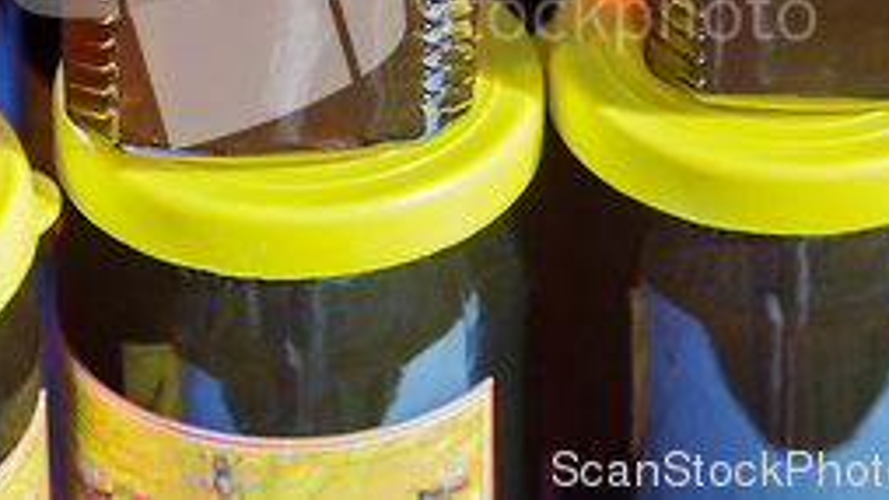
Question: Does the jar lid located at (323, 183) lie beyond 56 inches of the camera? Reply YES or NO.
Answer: NO

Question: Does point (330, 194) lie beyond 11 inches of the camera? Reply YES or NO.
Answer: YES

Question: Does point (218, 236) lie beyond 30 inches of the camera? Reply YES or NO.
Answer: NO

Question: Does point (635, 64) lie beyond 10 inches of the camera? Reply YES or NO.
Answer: YES

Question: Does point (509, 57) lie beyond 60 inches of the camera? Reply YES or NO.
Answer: NO

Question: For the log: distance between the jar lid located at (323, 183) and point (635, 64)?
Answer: 0.069 meters

